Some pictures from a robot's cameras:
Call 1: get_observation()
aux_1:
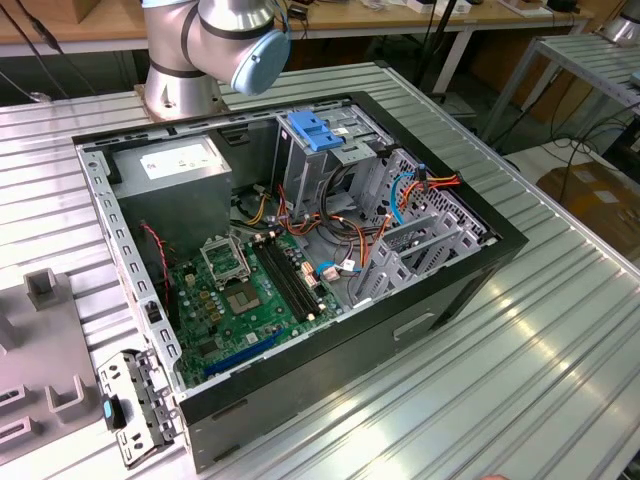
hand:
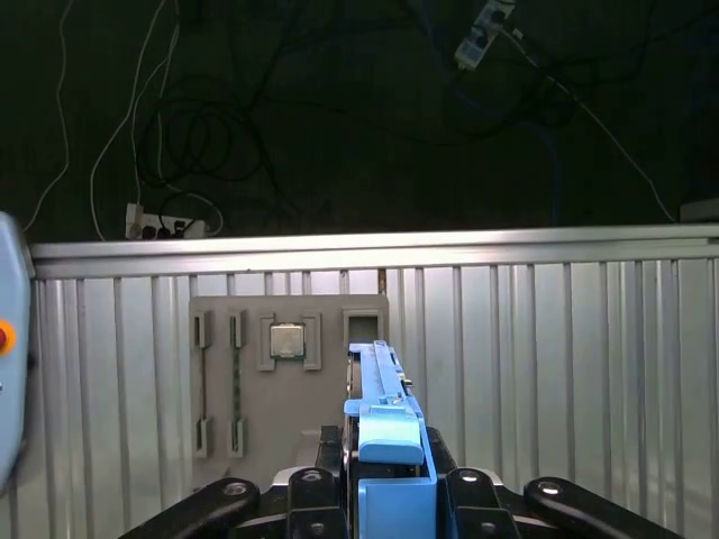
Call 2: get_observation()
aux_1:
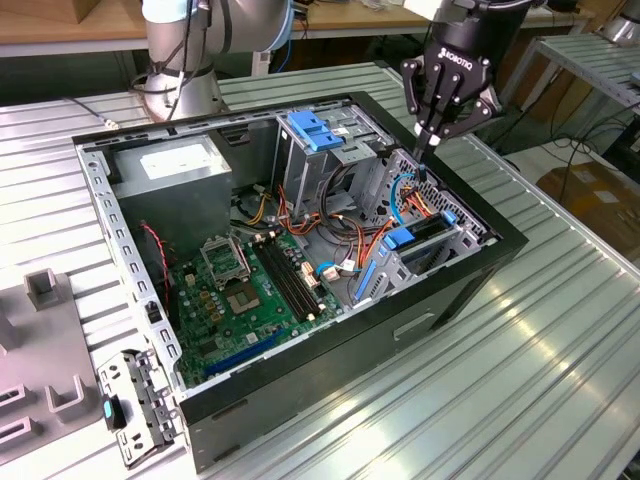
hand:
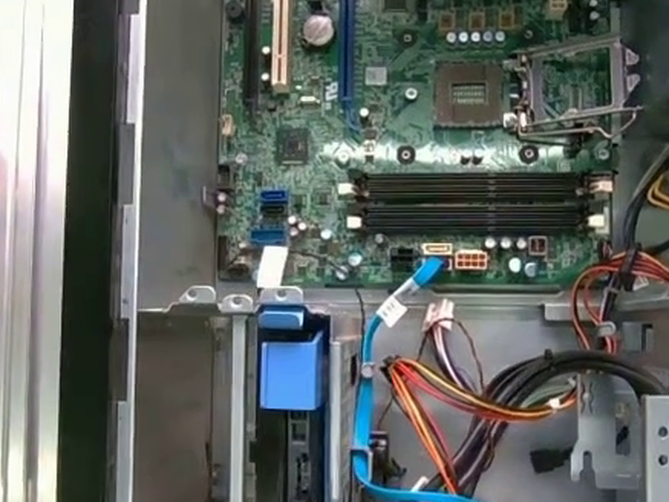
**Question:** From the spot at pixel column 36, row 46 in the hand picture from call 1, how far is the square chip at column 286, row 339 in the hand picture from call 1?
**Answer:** 1383 mm

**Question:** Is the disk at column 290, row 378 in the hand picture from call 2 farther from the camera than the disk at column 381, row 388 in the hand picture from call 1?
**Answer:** yes

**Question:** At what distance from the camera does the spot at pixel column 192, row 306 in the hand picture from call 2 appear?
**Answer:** 253 mm

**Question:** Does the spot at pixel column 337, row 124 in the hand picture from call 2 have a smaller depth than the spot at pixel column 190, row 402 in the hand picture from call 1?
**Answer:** yes

